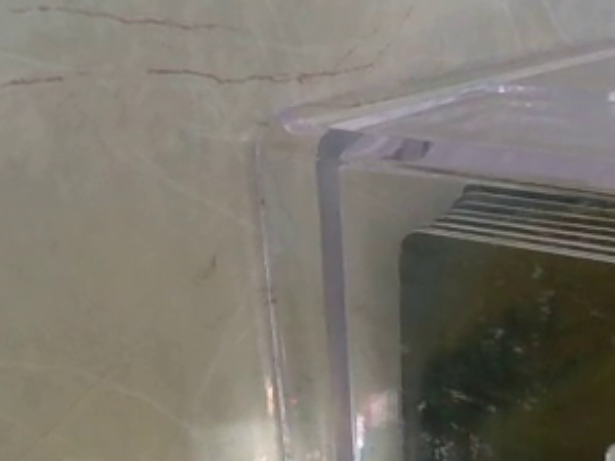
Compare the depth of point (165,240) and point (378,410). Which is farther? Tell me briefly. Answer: Point (378,410) is farther.
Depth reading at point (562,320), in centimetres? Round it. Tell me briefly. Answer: Roughly 9 cm from the viewpoint.
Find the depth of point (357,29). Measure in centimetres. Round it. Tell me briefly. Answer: Roughly 10 cm.
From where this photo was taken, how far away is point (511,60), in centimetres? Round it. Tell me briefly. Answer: Depth: 11 cm.
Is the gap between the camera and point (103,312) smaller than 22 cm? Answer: Yes
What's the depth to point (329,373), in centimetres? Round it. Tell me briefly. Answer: I'd estimate 11 cm.
